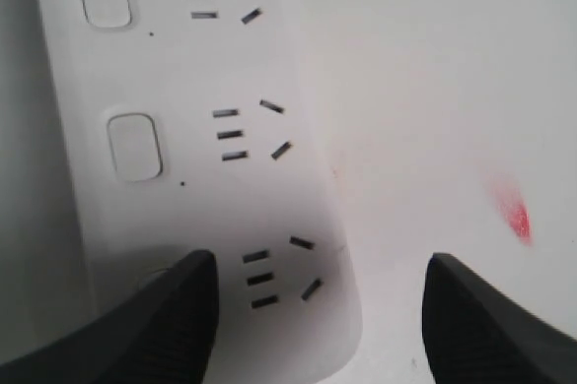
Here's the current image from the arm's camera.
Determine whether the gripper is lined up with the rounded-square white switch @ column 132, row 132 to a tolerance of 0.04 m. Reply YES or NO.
NO
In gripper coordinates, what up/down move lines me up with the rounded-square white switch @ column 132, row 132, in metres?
up by 0.040 m
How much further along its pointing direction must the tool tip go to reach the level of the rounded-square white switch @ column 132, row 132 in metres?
~0.021 m
